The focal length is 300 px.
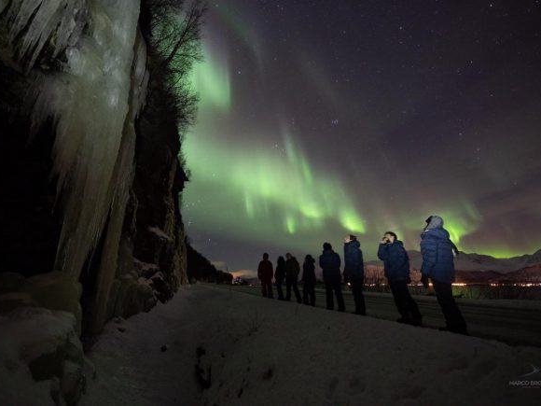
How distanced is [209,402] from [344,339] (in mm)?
3429

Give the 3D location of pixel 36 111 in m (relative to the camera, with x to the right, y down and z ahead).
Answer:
(-4.09, -1.60, 5.18)

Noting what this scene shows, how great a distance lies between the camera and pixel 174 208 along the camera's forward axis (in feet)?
63.3

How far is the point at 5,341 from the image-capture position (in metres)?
3.57

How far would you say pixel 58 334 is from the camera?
4.11 meters

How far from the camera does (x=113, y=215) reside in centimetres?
765

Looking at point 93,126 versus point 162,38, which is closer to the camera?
point 93,126

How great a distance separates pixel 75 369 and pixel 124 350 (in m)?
3.14

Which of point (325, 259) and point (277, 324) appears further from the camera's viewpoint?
point (325, 259)

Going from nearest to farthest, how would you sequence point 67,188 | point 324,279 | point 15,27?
point 15,27, point 67,188, point 324,279

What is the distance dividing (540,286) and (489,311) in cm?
906

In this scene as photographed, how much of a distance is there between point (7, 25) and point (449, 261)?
26.7 feet

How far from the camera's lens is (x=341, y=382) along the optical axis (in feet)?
14.4

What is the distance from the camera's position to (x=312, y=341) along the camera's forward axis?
232 inches

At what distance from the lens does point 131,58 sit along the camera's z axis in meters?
6.84

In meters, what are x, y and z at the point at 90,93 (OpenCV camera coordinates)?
(-3.48, -2.10, 5.71)

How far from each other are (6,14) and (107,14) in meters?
2.07

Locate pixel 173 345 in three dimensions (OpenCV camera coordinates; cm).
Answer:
(-290, 429, 890)

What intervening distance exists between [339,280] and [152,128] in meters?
10.3

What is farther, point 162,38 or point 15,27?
point 162,38

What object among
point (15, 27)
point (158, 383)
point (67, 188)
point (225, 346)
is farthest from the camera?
point (225, 346)

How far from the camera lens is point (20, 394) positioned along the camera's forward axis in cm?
321

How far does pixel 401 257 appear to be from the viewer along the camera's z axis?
22.1 ft
